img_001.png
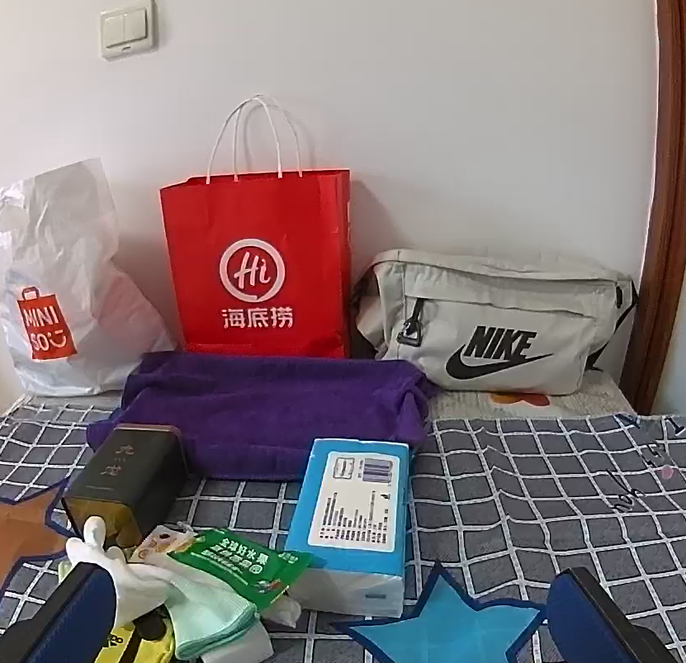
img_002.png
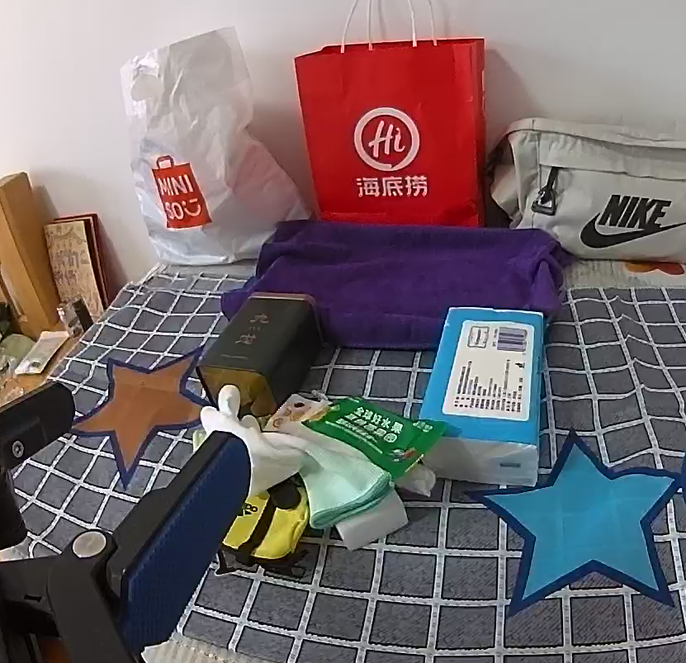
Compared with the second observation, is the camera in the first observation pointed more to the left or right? Right
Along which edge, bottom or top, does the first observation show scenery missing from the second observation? Top
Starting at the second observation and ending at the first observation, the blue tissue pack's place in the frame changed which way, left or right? Left
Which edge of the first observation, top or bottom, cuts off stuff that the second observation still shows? Bottom
